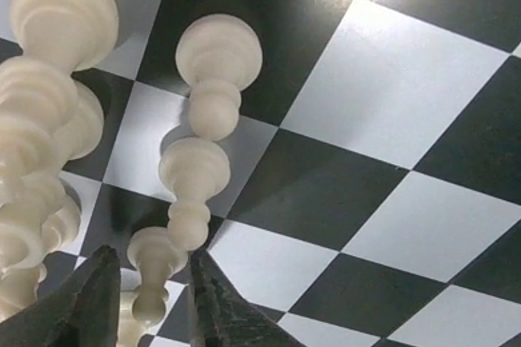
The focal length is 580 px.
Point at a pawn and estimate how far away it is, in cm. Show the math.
Pixel: (219, 44)
Endpoints: (176, 59), (244, 88)
Size in pixels = √((244 − 176)² + (88 − 59)²) = 74 px
Actual size ≈ 1.3 cm
Distance = focal length × actual size ÷ size in pixels = 580 × 1.3 ÷ 74 = 10.2 cm
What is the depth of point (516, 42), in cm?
10.2
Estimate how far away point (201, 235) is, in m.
0.117
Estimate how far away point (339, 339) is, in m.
0.179
